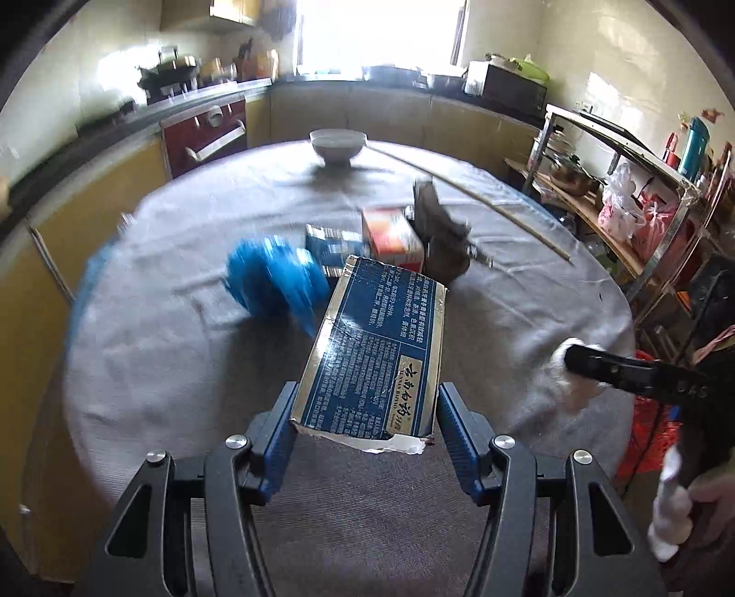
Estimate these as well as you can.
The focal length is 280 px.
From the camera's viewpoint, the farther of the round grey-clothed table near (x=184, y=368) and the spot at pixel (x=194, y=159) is the spot at pixel (x=194, y=159).
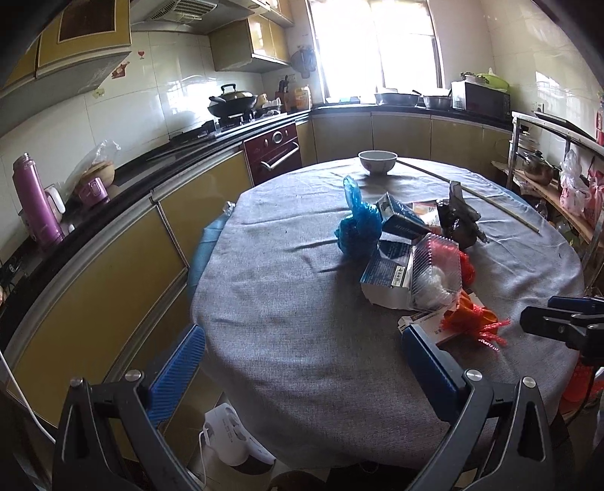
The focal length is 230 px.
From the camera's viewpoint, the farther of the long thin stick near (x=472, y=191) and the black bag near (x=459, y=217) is the long thin stick.
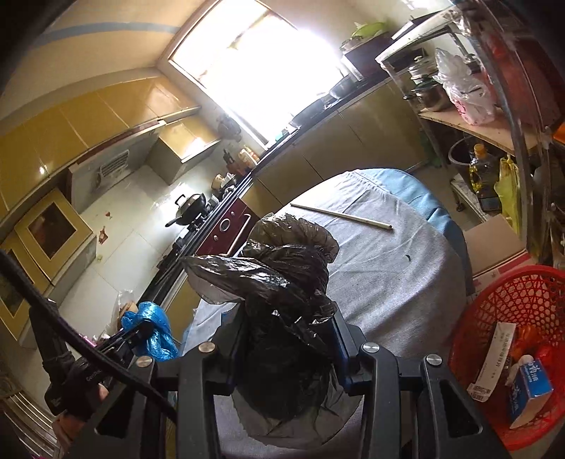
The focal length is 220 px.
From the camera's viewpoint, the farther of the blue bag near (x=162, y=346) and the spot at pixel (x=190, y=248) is the spot at pixel (x=190, y=248).
